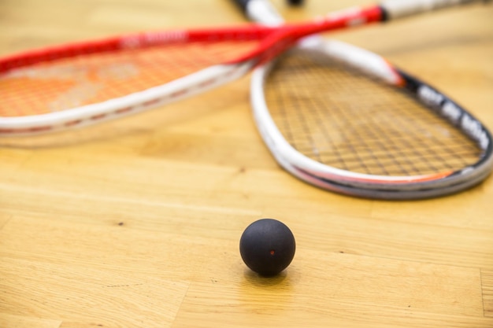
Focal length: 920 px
[request] closer one? the black rubber ball @ (x=267, y=246) / the racket head @ (x=365, y=126)
[reply] the black rubber ball
[request] I'm curious how wide the black rubber ball @ (x=267, y=246) is. No need to be exact. Spell it out.
[reply] forty millimetres
